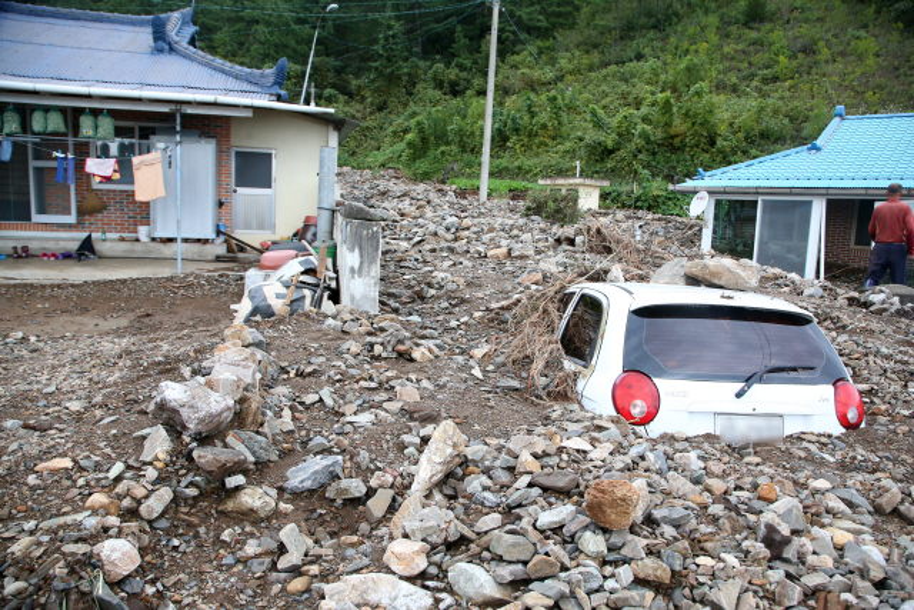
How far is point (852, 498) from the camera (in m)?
3.189
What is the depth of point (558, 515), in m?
2.807
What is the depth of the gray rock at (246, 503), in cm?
314.6
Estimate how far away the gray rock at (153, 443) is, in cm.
335.7
